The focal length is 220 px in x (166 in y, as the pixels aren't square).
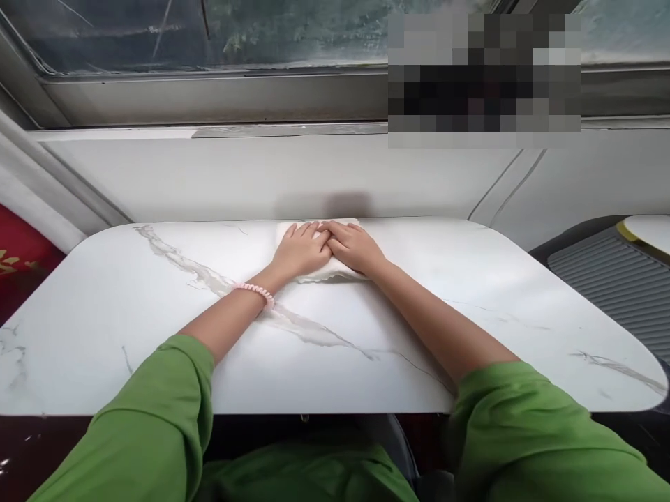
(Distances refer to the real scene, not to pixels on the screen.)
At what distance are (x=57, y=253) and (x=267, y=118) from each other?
506 mm

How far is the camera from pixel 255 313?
0.251 metres

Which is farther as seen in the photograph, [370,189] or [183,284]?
[370,189]

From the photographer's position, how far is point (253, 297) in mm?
251

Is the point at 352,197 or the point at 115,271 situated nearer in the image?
the point at 115,271

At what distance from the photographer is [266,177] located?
0.408m

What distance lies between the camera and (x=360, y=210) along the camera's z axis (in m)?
0.522

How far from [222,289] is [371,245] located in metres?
0.249

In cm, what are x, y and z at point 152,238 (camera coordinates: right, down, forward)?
(-34.8, -3.4, 35.2)

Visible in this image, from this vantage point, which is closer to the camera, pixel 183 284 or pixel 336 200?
pixel 183 284

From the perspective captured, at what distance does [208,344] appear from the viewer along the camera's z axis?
19.0cm

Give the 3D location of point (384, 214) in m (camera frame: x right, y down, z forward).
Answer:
(0.098, -0.105, 0.547)

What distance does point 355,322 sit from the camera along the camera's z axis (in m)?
0.321

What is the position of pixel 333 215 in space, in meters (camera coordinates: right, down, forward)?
(-0.008, -0.102, 0.505)

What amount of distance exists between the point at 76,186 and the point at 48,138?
9.7cm

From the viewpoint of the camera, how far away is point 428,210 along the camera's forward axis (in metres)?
0.576

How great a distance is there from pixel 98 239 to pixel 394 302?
535 millimetres

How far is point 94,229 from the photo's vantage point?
339 millimetres

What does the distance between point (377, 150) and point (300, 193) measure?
183 millimetres

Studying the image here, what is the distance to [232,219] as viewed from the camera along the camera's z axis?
43.6 cm

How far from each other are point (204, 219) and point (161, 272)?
181 mm
